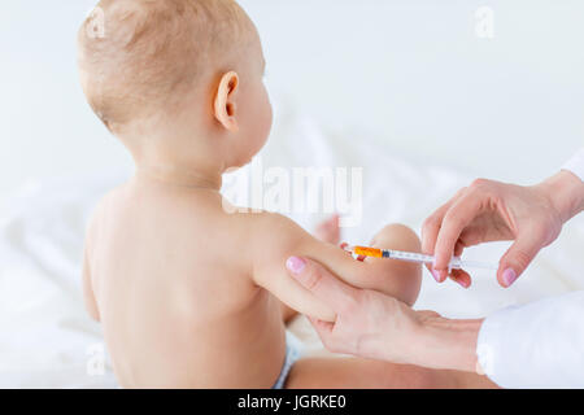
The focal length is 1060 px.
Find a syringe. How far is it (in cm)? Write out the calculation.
Position in the image: (418, 258)
Edges: (348, 249), (497, 267)
Span in the image = √((497 - 348)² + (267 - 249)²) = 150 px
Real span ≈ 13.0 cm
Distance = focal length · real span / span in the image = 1060 · 13.0 / 150 = 91.9 cm
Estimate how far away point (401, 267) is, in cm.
92.5
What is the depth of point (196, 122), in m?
0.883
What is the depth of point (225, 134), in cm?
90.5
